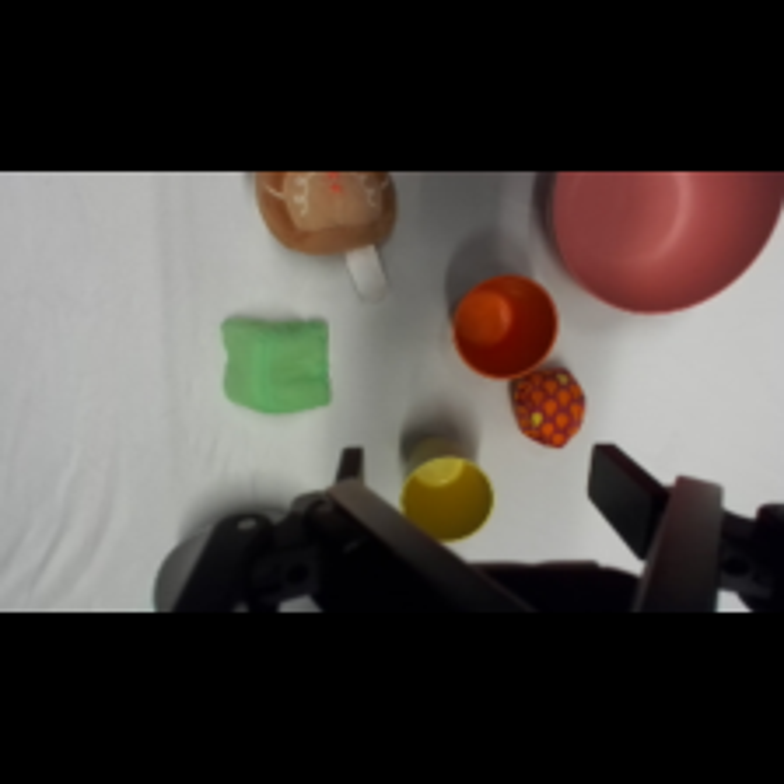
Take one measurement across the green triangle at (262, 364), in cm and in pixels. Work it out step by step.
Actual span ~ 9.0 cm
Endpoints: (225, 364), (327, 364)
Span in the image = 327 - 225 = 102 px
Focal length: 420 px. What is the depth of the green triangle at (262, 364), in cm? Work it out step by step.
Depth = focal length * actual span / span in the image = 420 * 9.0 / 102 = 37.1 cm
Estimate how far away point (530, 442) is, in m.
0.426
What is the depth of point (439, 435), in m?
0.422
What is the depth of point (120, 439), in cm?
41.8
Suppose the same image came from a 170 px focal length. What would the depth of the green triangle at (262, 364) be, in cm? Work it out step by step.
Depth = focal length * actual span / span in the image = 170 * 9.0 / 102 = 15.0 cm
